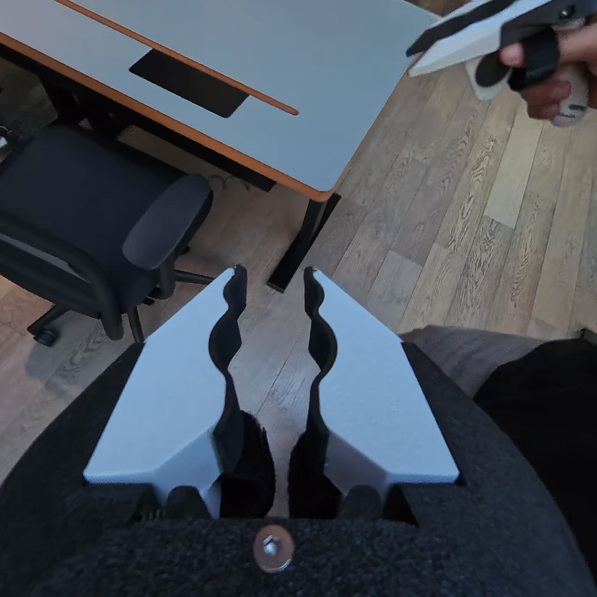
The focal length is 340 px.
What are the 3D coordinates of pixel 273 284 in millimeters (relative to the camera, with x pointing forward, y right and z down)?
(1361, -110, -52)

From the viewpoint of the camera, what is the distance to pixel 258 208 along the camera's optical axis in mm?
1532

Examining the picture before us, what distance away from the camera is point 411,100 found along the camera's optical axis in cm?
204.5

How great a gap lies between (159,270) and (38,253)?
0.24m

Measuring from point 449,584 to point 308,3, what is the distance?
4.056ft

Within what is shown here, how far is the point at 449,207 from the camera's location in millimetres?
1738

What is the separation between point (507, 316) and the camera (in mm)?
1522

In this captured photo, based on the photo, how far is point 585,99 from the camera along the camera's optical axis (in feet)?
1.01

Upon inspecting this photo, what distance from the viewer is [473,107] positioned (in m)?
2.11

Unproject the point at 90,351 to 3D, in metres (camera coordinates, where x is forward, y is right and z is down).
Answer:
(1.143, -0.733, 0.188)

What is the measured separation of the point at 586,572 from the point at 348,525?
0.119ft

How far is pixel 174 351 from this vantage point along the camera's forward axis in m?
0.09

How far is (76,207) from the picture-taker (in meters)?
0.83

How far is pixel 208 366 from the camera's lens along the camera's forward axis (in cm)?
8.5

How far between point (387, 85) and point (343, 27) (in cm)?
23.3

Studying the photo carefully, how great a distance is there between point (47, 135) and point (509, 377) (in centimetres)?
116.6

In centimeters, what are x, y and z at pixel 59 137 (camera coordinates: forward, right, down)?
(90.9, -65.5, -43.6)
